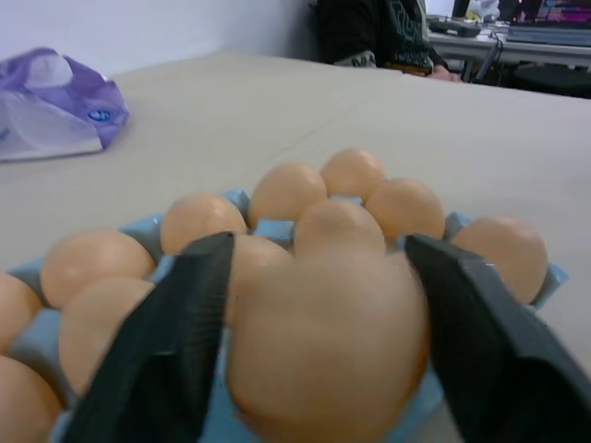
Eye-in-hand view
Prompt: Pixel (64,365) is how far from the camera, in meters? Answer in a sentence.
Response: The camera is 0.110 meters from pixel (64,365).

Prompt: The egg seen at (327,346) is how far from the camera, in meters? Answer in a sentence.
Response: The camera is 0.072 meters from the egg seen at (327,346).

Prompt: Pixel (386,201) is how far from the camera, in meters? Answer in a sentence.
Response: The camera is 0.186 meters from pixel (386,201).

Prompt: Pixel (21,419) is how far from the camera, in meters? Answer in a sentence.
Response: The camera is 0.099 meters from pixel (21,419).

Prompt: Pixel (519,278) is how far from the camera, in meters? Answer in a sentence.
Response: The camera is 0.151 meters from pixel (519,278).

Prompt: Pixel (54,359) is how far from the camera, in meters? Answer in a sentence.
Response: The camera is 0.117 meters from pixel (54,359).

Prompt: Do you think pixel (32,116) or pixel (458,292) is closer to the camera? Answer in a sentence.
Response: Pretty sure it's pixel (458,292).

